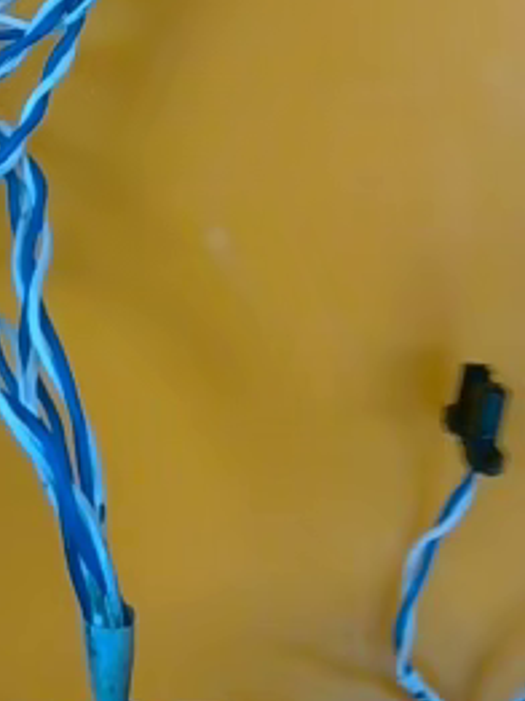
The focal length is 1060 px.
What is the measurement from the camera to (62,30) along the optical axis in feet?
0.402

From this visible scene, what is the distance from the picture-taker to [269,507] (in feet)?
0.484

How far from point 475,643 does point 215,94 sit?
85 millimetres

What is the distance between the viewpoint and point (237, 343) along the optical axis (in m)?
0.139

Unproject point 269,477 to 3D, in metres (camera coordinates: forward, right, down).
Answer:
(0.146, 0.001, 0.017)

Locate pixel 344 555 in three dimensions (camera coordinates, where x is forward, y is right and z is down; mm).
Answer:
(151, 11, 27)

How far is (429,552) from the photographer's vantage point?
152mm

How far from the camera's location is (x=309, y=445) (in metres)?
0.145

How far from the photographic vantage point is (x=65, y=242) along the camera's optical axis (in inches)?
5.22

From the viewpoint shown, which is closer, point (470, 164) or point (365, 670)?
point (470, 164)

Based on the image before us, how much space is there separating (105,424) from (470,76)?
6.4cm

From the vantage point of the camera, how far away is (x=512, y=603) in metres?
0.156

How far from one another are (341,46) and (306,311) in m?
0.034

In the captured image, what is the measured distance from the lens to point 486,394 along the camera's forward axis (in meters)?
0.134

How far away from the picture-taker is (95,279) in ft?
0.442

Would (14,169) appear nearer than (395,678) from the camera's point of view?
Yes

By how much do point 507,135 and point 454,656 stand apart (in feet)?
0.241

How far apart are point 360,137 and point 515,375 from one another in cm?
3.8

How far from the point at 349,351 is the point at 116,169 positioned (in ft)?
0.126

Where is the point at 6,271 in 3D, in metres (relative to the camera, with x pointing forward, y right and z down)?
(0.132, -0.033, -0.010)
